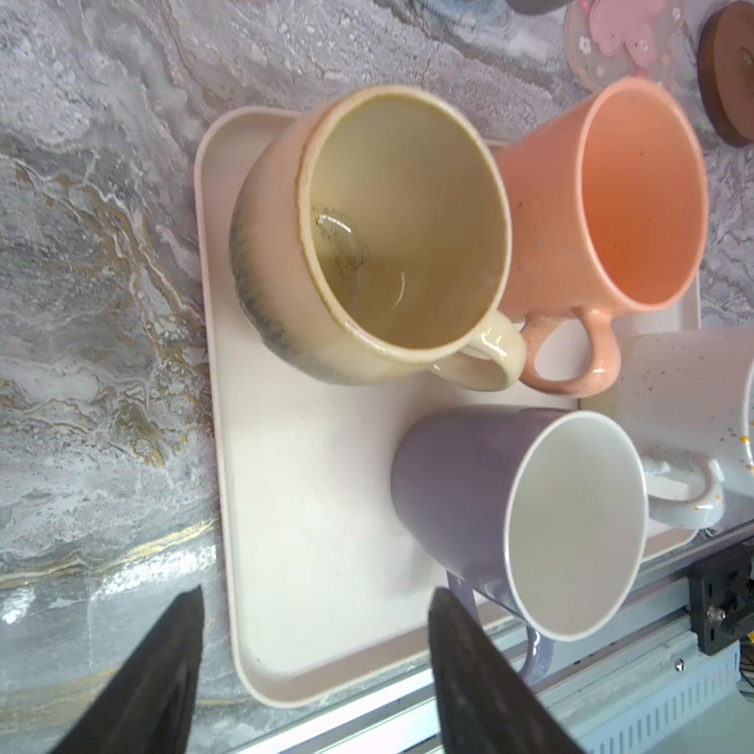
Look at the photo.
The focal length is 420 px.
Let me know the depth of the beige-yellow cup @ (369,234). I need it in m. 0.206 m
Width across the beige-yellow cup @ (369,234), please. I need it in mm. 102 mm
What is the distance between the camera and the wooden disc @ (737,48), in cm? 36.5 cm
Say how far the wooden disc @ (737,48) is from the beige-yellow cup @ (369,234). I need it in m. 0.424 m
